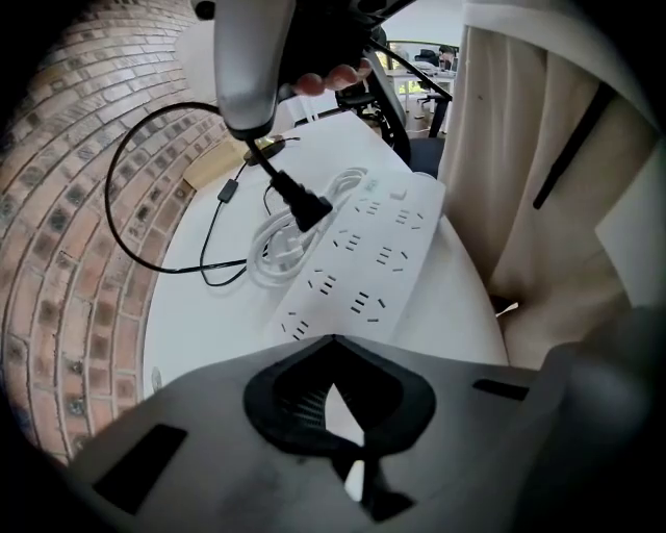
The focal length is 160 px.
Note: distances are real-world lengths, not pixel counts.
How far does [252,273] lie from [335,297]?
3.01 inches

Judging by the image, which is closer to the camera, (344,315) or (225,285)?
(344,315)

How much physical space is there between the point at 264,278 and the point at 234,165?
0.485 meters

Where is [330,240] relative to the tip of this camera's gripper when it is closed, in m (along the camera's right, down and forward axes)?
(-0.011, -0.071, 0.030)

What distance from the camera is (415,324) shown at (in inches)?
4.76

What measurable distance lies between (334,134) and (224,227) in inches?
13.07

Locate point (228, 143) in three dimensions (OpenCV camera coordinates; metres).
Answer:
(-0.314, -0.350, 0.350)

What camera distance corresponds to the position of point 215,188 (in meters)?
0.376

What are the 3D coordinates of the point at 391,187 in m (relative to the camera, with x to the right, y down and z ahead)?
(0.059, -0.075, 0.148)

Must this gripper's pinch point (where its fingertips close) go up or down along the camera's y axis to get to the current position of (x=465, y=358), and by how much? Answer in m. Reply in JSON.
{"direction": "down", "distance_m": 0.029}

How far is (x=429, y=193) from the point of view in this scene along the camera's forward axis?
0.443 feet

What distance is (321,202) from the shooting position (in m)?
0.092

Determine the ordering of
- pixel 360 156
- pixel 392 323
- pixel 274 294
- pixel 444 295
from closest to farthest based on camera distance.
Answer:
1. pixel 392 323
2. pixel 444 295
3. pixel 274 294
4. pixel 360 156

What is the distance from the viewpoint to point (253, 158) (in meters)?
0.349

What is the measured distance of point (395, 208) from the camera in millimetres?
137

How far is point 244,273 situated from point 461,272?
25.5 centimetres

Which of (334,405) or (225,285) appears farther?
(225,285)

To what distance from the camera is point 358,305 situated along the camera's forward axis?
11.0cm

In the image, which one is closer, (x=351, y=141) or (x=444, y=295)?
(x=444, y=295)

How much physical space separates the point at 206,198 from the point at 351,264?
49.4 centimetres

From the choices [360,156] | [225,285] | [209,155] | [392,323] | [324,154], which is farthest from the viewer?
[209,155]

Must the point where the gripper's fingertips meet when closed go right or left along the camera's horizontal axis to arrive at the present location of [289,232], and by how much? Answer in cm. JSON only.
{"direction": "left", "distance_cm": 5.1}

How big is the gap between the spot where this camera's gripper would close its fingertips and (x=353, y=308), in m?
0.019

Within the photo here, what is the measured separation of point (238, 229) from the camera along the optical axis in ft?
0.796

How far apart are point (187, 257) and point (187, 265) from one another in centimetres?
2.6

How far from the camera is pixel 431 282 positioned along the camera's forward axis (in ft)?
0.436

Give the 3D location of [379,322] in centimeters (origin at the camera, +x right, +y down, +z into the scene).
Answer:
(3.1, 4.3, 10.2)
